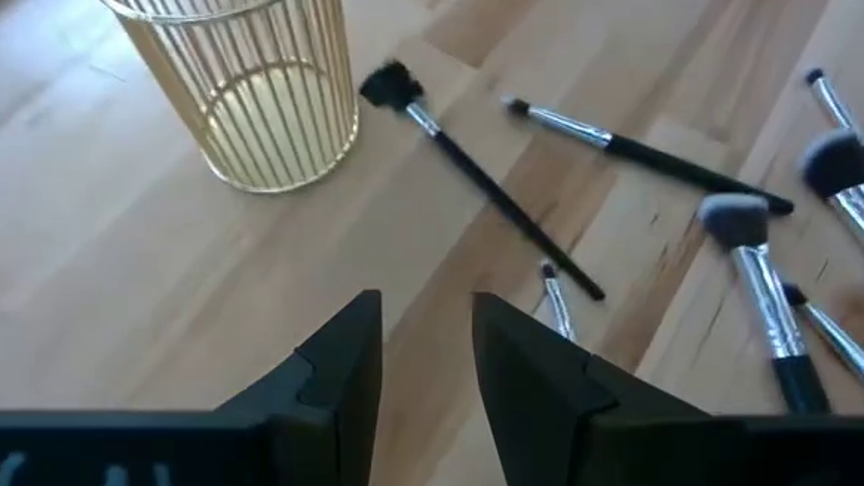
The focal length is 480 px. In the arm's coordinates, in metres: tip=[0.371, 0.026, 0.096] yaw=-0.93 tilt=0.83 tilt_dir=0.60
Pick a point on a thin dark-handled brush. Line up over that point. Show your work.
Thin dark-handled brush: at (812, 311)
Going straight down, the gripper lands at: (410, 387)
Error right in the picture ≈ 0.165 m
Error up in the picture ≈ 0.029 m
Picture right, in the arm's axes = (cos(yaw), sin(yaw)) = (cos(-0.93), sin(-0.93)) = (0.598, -0.802)
Picture up, in the arm's axes = (-sin(yaw), cos(yaw)) = (0.802, 0.598)
Move = error right * picture right + error up * picture up = 0.165 * (0.598, -0.802) + 0.029 * (0.802, 0.598) = (0.122, -0.115) m
New position = tip + move = (0.371, 0.026) + (0.122, -0.115) = (0.493, -0.089) m
Distance to move = sqrt(0.122^2 + (-0.115)^2) = 0.168 m
Lined up before the move (within 0.02 m)? 0.168 >= 0.02, so no
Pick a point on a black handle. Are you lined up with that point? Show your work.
Black handle: at (624, 147)
Going straight down, the gripper lands at: (410, 387)
Error right in the picture ≈ 0.101 m
Error up in the picture ≈ 0.105 m
Picture right, in the arm's axes = (cos(yaw), sin(yaw)) = (cos(-0.93), sin(-0.93)) = (0.598, -0.802)
Picture up, in the arm's axes = (-sin(yaw), cos(yaw)) = (0.802, 0.598)
Move = error right * picture right + error up * picture up = 0.101 * (0.598, -0.802) + 0.105 * (0.802, 0.598) = (0.145, -0.018) m
New position = tip + move = (0.371, 0.026) + (0.145, -0.018) = (0.516, 0.008) m
Distance to move = sqrt(0.145^2 + (-0.018)^2) = 0.146 m
Lined up (within 0.02 m)? 0.146 >= 0.02, so no
